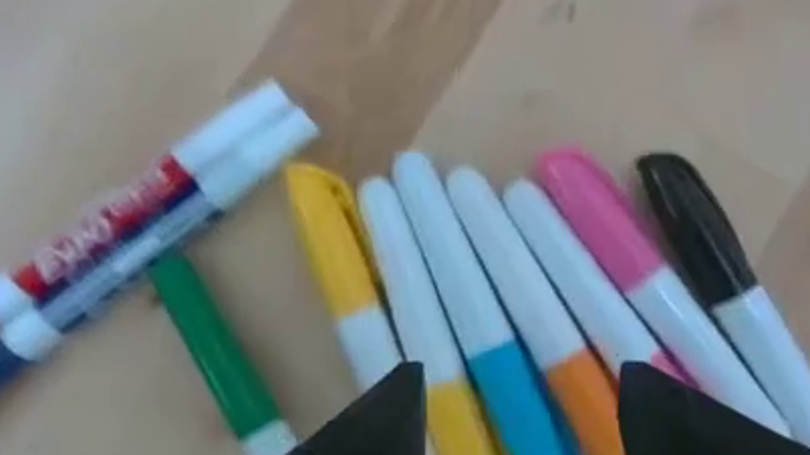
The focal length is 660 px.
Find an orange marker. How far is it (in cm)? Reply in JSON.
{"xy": [581, 381], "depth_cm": 14.6}
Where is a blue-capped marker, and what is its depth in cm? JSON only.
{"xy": [534, 437], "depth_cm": 14.6}
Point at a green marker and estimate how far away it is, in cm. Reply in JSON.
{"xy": [226, 369], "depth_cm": 15.3}
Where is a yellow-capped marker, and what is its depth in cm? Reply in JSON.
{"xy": [321, 196], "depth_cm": 15.6}
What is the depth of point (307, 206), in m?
0.155
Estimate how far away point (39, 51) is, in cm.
17.0
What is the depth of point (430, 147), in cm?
16.3
